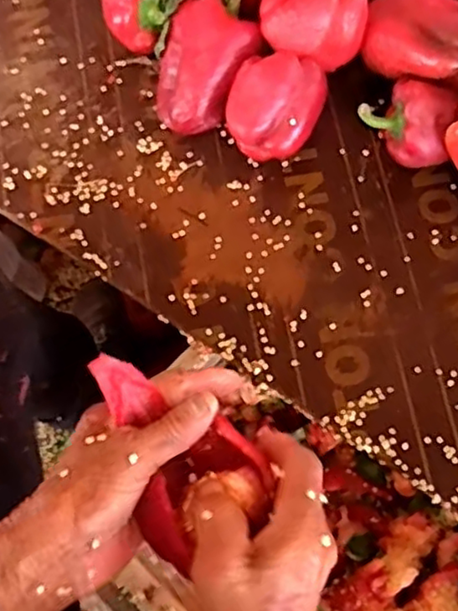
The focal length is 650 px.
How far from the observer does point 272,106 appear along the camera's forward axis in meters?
0.46

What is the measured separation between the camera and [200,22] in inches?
18.88

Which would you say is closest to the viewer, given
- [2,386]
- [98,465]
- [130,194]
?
[98,465]

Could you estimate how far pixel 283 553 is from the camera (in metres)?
0.28

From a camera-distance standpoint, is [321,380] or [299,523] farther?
[321,380]

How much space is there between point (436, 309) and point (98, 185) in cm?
26.9

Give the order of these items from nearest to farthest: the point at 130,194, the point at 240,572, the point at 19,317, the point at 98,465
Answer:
the point at 240,572 < the point at 98,465 < the point at 19,317 < the point at 130,194

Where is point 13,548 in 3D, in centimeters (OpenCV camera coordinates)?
(-9.1, 10.4, 28.0)

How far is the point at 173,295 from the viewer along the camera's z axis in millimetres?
475

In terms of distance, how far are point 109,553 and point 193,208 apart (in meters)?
0.27

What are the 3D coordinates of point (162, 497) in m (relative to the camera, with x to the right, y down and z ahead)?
(-0.032, 0.092, 0.312)

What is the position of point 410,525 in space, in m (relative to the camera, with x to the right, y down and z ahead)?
(0.140, 0.169, 0.487)

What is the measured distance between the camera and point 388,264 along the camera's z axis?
468 mm

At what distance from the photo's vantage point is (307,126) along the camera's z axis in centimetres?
46.8

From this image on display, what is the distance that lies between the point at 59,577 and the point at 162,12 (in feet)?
1.33

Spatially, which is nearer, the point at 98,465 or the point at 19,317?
the point at 98,465

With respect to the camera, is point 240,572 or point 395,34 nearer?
point 240,572

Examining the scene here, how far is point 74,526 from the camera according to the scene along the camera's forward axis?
28.4 centimetres

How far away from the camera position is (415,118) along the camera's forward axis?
449 millimetres

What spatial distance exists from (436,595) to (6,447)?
0.31 meters

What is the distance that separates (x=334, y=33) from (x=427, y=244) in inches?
6.43

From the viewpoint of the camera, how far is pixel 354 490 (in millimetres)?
525

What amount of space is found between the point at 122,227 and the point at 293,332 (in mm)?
151
